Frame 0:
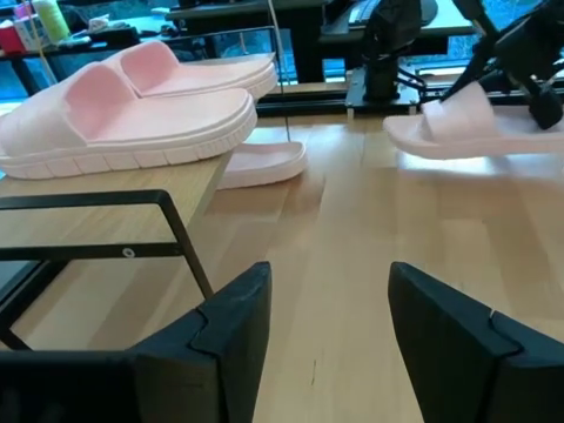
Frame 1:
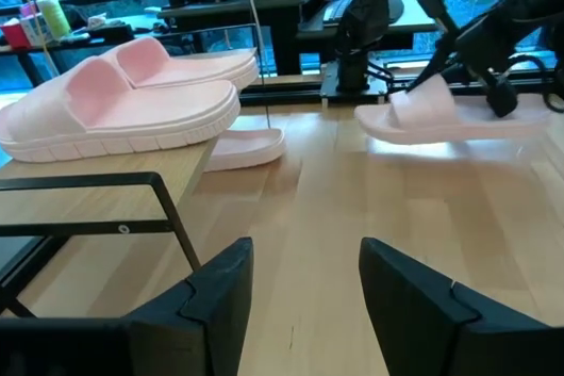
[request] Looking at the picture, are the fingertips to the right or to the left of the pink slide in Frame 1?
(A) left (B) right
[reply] A
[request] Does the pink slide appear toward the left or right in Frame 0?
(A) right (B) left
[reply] A
